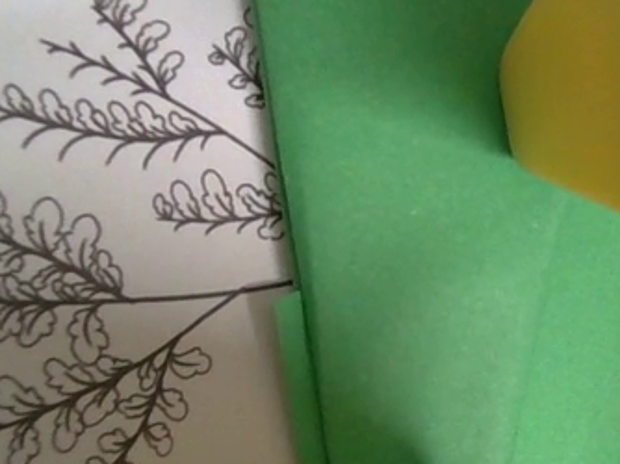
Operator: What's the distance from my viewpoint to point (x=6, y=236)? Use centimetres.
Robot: Approximately 7.3 cm
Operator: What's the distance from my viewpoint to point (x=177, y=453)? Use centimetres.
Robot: Approximately 8.0 cm
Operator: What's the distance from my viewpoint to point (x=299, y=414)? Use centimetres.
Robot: Approximately 8.6 cm
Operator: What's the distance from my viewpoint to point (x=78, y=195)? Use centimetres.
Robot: Approximately 7.5 cm
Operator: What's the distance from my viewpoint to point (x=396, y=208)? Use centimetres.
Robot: Approximately 9.0 cm
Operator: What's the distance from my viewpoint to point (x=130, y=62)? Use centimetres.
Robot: Approximately 7.8 cm
